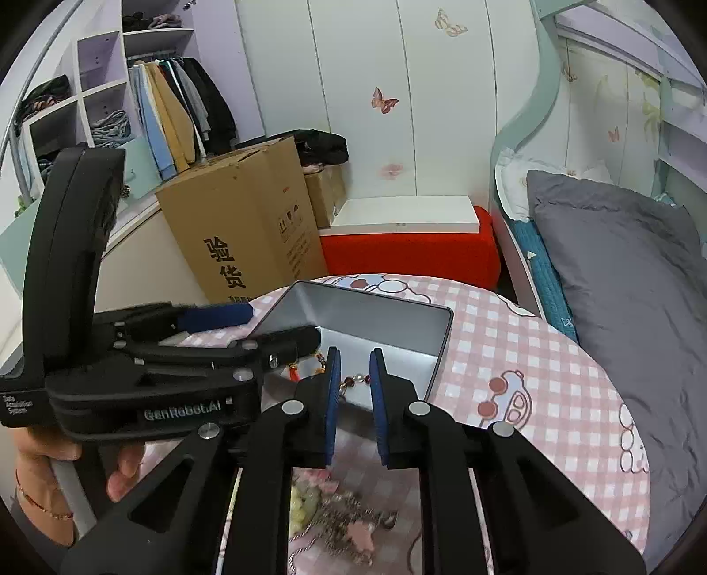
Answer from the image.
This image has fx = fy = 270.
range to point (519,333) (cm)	23.5
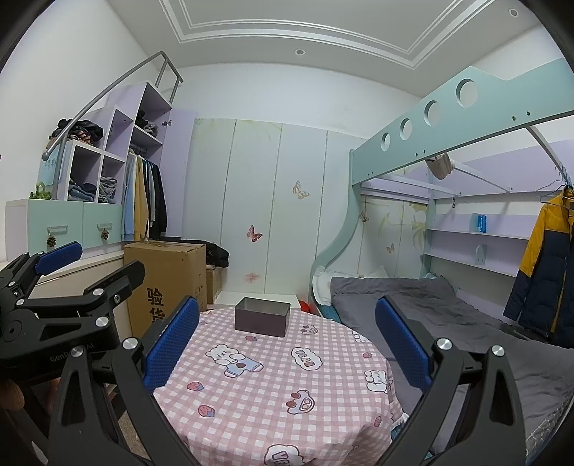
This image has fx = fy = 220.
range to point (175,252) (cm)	101.9
